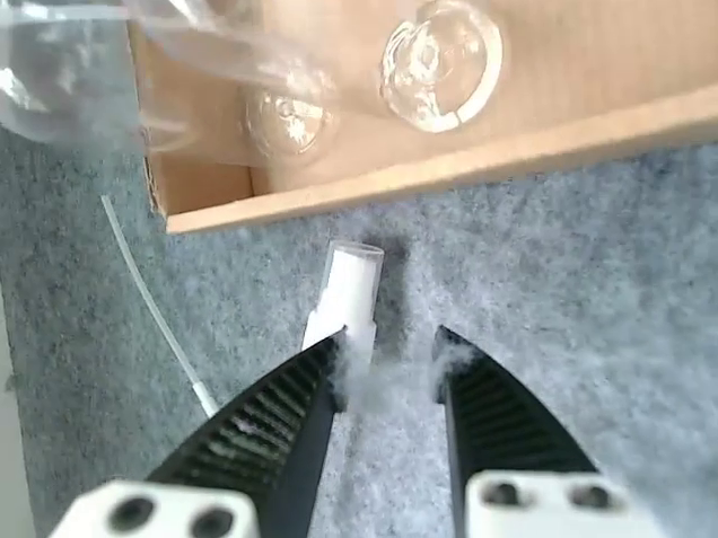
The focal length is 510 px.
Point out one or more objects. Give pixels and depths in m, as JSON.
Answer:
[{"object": "cardboard box", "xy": [451, 166], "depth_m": 0.116}]

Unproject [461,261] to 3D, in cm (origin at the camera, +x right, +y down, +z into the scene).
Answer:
(3.2, -0.2, 16.0)

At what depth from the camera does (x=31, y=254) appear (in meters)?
0.29

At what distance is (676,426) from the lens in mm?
133

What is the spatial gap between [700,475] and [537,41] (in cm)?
12.4

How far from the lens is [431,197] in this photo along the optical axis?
0.16 m

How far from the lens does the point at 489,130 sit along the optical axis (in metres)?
0.15

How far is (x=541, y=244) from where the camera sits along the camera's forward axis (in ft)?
0.48

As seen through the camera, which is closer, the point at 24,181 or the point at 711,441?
the point at 711,441

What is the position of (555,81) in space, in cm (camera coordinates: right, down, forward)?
(5.4, -5.1, 14.0)

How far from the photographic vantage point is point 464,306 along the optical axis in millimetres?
161

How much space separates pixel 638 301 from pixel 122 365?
0.23 metres

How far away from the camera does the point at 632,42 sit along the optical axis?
13.0 centimetres

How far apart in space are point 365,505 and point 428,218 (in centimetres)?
10.8

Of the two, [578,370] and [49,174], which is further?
[49,174]

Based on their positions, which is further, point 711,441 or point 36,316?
point 36,316

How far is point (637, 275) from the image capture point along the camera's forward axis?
0.14 meters

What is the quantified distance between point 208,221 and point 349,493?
0.11 meters
